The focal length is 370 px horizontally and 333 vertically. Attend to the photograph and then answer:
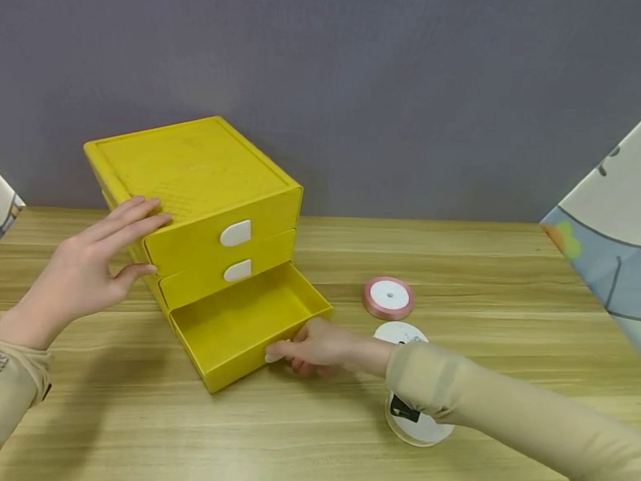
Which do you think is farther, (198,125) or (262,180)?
(198,125)

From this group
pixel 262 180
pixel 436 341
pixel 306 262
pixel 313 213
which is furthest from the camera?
pixel 313 213

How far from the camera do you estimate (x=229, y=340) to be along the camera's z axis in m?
0.51

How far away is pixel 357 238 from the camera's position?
68.6 cm

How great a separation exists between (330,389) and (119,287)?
29.0cm

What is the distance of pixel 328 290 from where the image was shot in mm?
580

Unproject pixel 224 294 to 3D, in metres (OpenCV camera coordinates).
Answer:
(-0.145, 0.090, 0.554)

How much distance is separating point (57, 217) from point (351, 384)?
58.9 cm

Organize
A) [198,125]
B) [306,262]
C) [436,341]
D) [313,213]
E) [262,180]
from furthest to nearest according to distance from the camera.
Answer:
1. [313,213]
2. [306,262]
3. [436,341]
4. [198,125]
5. [262,180]

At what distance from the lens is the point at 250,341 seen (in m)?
0.52

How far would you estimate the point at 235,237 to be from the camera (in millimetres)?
412

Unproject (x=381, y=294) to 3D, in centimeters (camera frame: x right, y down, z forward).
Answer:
(9.4, 9.3, 58.3)

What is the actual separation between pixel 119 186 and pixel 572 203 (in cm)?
76.1

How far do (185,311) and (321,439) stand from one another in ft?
0.87

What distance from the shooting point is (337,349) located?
1.280 feet

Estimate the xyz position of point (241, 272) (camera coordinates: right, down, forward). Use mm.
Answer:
(-100, 44, 467)

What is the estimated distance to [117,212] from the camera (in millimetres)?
351

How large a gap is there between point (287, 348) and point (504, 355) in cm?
32.8

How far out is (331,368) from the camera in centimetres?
48.0

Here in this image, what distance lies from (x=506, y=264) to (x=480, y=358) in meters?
0.23

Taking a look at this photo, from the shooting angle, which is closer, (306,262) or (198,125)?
(198,125)

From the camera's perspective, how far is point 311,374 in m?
0.48

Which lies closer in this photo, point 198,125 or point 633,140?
point 198,125
